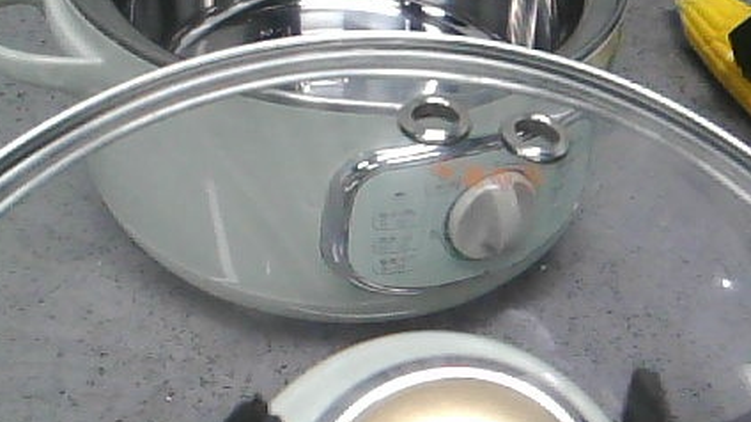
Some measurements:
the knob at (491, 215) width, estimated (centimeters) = 3.8
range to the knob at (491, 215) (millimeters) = 335
